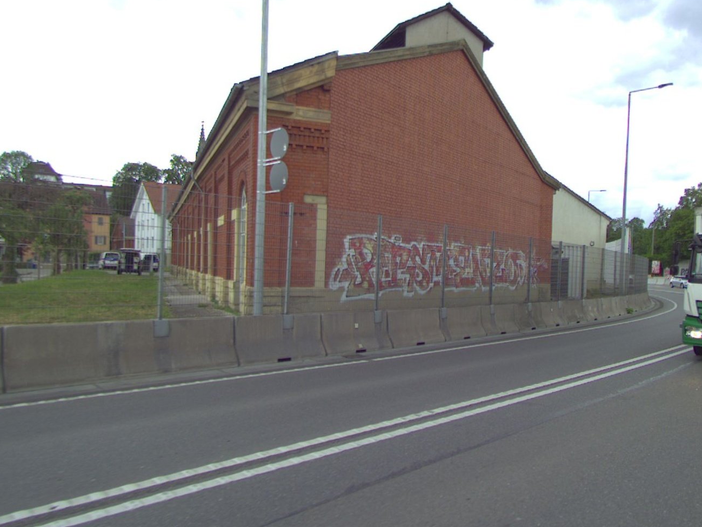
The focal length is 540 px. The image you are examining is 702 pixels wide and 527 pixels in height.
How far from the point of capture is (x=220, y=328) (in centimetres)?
924

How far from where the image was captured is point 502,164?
20.2m

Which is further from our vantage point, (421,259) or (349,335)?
(421,259)

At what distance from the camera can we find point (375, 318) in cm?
1190

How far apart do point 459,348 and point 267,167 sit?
5.72 metres

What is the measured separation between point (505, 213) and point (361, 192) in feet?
28.8

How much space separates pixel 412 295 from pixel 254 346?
7022 mm

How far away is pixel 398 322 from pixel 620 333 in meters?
7.34

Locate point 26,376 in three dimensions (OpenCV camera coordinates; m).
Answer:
(-4.37, 1.46, 7.11)

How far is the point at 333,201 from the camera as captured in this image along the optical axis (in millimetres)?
12819

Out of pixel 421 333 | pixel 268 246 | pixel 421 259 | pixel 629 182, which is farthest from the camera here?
pixel 629 182

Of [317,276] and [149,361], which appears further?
[317,276]

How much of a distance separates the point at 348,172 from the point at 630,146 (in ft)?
76.4

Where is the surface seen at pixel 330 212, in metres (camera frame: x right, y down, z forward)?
(-0.49, -1.15, 12.79)

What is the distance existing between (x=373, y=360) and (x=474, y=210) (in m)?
9.85

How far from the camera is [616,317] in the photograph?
22.0 meters

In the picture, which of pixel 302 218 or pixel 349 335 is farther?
pixel 302 218

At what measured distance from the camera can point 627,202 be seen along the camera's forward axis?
3008 centimetres

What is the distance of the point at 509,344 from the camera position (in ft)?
41.3

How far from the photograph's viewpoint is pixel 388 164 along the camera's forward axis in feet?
47.8

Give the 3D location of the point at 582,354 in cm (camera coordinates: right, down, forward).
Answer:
(476, 180, 1109)

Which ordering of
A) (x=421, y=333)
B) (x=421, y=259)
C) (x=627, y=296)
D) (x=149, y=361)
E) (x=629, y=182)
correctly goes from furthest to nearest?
(x=629, y=182) > (x=627, y=296) > (x=421, y=259) > (x=421, y=333) > (x=149, y=361)

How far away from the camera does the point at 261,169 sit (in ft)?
35.8
